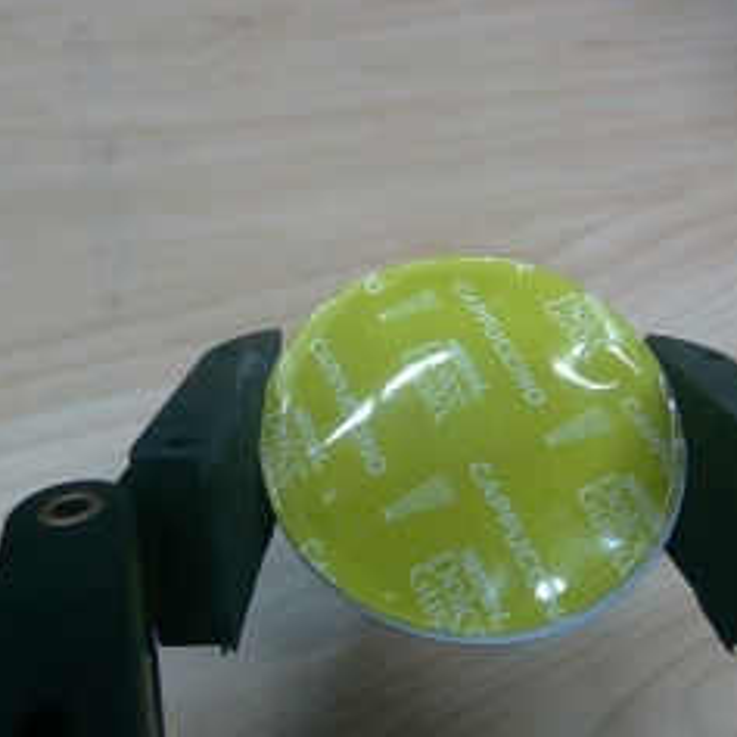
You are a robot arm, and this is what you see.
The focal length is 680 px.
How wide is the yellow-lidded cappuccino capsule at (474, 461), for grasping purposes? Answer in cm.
4.6
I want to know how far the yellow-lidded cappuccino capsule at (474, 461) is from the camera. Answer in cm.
7.1
